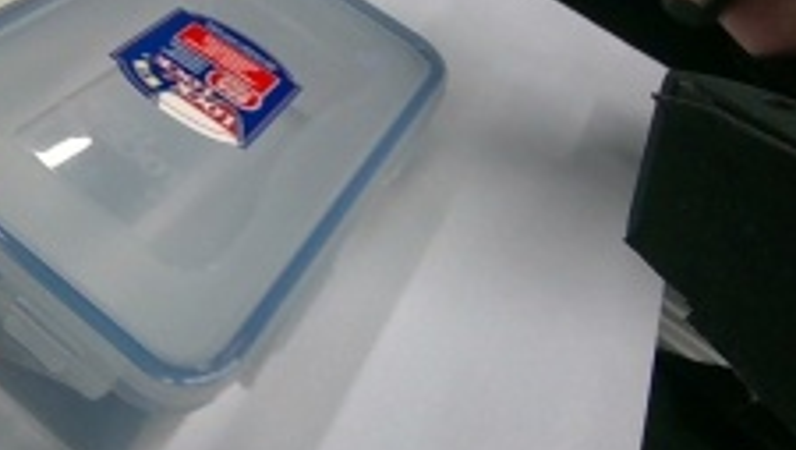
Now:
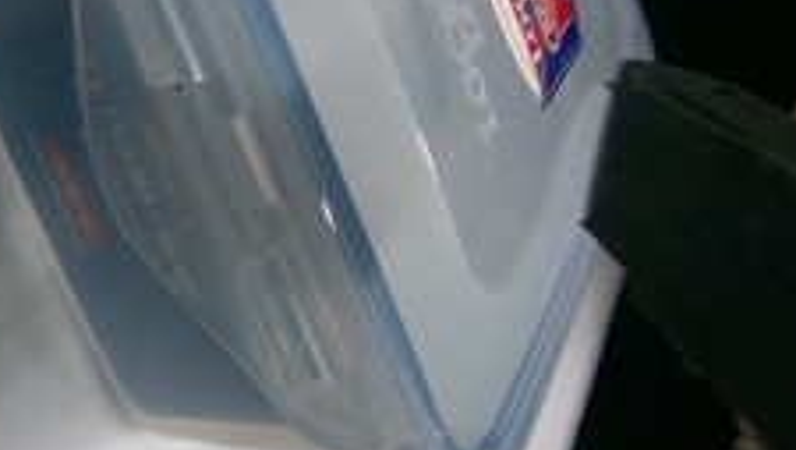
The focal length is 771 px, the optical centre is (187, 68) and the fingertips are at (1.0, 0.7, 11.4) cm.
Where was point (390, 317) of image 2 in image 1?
[85, 306]
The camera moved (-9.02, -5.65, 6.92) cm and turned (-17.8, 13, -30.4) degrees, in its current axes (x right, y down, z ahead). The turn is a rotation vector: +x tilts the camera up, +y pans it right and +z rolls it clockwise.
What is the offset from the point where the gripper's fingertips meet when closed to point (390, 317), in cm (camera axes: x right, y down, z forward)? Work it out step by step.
Same point in image 1: (85, 306)
Lens distortion: small
Without the rotation = (85, 306) rotated by (17.8, -13, 30.4) degrees = (-138, -57)
Disparity in x = -138 - 390 = -528 px
Pixels from centre = -138 - 187 = -325 px
Depth = (focal length × move right - pixels from centre × move ahead) / disparity = (771 × (-9.02) - (-325) × 6.92) / (-528) = (-6954.42 - (-2249)) / (-528) = -4705.42 / (-528) = 8.9 cm
Right of the camera = (x - centre x) × depth / focal length = (390 - 187) × 8.9 / 771 = 2.3 cm
Down from the camera = (y - centre y) × depth / focal length = (317 - 68) × 8.9 / 771 = 2.9 cm
Offset = (right, down, depth) - fingertips = (2.3, 2.9, 8.9) - (1.0, 0.7, 11.4) = (1.3, 2.2, -2.5) cm
Between the fingers? maybe
